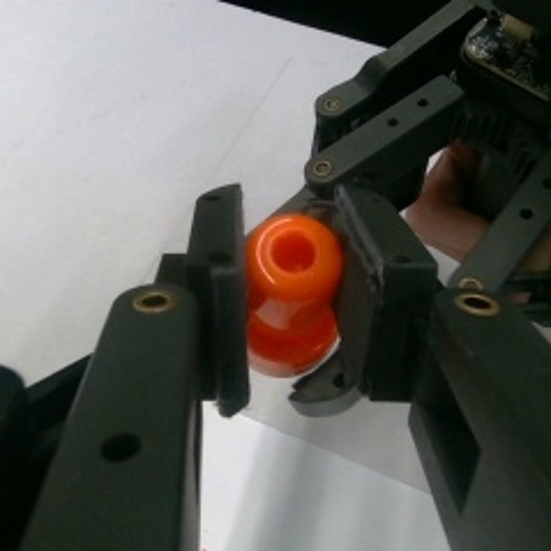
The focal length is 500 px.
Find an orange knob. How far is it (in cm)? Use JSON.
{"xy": [291, 245], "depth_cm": 10.2}
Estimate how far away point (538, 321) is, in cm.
12.3
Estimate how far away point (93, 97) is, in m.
0.318
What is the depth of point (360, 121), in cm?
14.6
